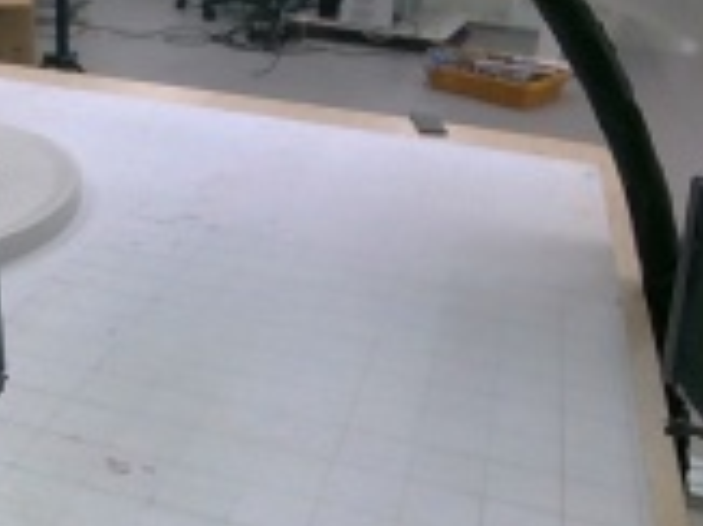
Where along the depth axis is pixel (174, 489), counting from the camera?
Answer:
I'd estimate 11.5 inches.
Please report the distance between the lens and pixel (480, 485).
Answer:
That's 12.3 inches.
distance camera pixel (467, 66)
Answer:
It's roughly 126.9 inches from the lens.
Which one is farther, camera-wise: pixel (515, 273) or pixel (511, 36)?
Answer:
That's pixel (511, 36).
Please determine whether pixel (541, 118) is closer to the camera than pixel (334, 390).
Answer:
No
